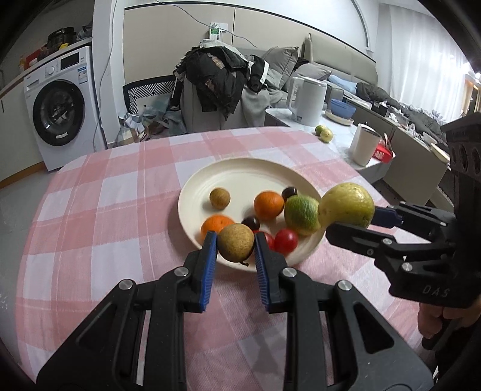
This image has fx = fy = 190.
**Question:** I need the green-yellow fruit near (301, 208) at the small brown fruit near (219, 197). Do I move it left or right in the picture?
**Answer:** left

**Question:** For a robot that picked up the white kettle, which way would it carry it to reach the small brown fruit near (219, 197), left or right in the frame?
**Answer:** left

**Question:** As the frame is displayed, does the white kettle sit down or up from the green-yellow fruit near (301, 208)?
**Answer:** up

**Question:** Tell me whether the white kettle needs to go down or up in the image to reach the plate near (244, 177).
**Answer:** down

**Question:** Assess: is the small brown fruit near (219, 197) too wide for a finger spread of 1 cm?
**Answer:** yes

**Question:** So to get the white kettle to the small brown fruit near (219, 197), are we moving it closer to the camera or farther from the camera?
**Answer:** closer

